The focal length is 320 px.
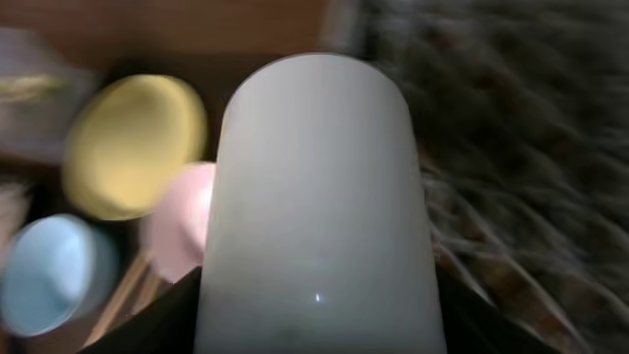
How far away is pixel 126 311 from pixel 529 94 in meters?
0.349

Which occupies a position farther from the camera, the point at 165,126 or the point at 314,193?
the point at 165,126

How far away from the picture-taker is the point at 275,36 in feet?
1.295

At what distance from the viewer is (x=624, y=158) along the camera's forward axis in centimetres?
26.2

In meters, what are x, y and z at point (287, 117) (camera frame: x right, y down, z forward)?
(-0.006, -0.016, 0.086)

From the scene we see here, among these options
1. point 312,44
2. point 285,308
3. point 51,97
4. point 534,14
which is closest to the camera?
point 285,308

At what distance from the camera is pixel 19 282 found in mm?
360

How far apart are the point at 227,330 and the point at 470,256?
261 millimetres

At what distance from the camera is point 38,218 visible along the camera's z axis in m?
0.414

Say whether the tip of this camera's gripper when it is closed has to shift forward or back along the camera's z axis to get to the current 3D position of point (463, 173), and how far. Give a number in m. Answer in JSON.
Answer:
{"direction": "forward", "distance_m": 0.198}

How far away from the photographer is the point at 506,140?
0.291m

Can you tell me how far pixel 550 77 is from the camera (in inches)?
11.53

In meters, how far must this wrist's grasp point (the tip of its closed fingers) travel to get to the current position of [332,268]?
0.030

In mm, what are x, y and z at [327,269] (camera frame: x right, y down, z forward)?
(3, 20, 69)

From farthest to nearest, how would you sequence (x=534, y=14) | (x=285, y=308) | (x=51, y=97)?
(x=51, y=97), (x=534, y=14), (x=285, y=308)

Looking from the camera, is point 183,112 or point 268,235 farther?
point 183,112

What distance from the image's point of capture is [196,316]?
3.27 inches

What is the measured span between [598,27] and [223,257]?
15.17 inches

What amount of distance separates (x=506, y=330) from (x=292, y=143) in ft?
0.220

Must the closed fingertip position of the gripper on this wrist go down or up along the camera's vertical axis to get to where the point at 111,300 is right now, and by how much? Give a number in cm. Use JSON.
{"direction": "down", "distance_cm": 10.8}

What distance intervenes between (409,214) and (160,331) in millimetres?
67

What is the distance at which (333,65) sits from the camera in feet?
0.308

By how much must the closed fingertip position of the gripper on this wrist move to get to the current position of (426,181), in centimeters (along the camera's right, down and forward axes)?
(10.7, -2.9, 20.3)

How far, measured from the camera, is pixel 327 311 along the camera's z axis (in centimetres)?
6.5

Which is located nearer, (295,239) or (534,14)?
(295,239)

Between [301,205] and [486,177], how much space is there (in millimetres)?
266

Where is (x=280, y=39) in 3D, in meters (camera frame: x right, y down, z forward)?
(-0.038, -0.167, 0.392)
